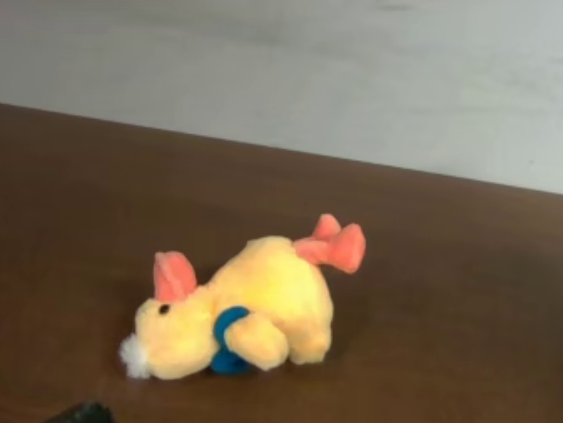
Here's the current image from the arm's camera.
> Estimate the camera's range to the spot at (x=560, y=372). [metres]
The spot at (x=560, y=372) sits about 0.332 m away.
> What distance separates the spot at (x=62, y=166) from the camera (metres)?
Looks like 0.559 m.
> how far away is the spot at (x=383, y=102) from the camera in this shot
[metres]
The camera is 0.577 m from the spot at (x=383, y=102).
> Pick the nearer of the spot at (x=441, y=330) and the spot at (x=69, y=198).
That would be the spot at (x=441, y=330).
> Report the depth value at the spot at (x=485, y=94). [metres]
I'd say 0.547 m.
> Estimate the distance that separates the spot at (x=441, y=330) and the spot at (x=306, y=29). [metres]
The distance is about 0.344 m.
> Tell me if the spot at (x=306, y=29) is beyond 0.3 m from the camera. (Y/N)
Y
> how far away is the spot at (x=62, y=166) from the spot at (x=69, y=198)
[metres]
About 0.067 m, straight-line.
